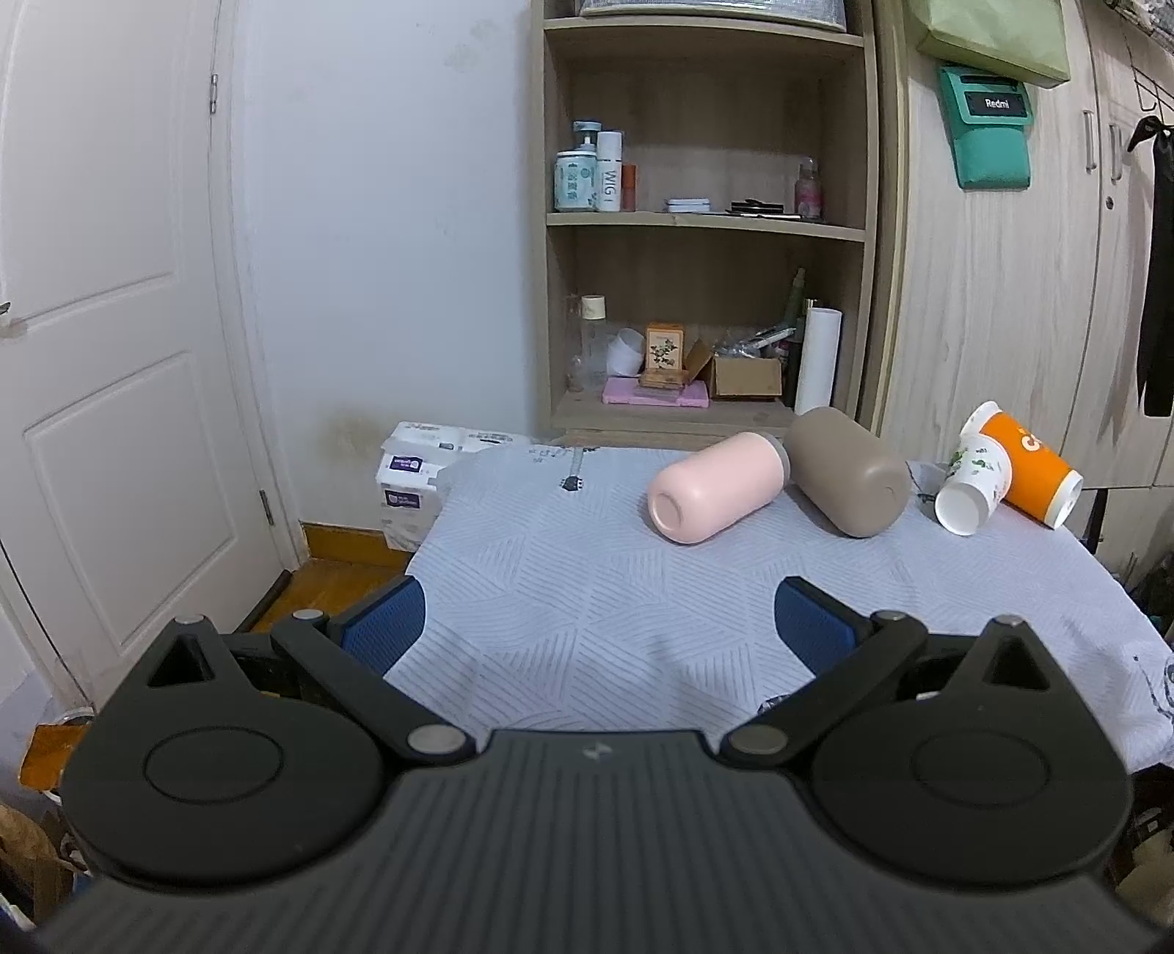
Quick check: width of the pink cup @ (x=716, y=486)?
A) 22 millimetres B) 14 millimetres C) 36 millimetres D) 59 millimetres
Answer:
D) 59 millimetres
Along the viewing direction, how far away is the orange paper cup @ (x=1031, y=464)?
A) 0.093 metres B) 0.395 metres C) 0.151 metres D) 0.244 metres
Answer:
B) 0.395 metres
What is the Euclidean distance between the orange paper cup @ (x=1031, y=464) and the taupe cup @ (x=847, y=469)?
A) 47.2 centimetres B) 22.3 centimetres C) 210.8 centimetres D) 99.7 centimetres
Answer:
B) 22.3 centimetres
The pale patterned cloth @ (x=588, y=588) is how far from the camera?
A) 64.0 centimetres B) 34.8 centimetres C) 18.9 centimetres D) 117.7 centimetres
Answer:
B) 34.8 centimetres
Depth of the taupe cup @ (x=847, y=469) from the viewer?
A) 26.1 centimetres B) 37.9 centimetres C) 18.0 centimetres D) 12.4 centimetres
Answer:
B) 37.9 centimetres
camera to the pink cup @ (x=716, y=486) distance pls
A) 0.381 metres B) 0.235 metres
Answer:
A) 0.381 metres
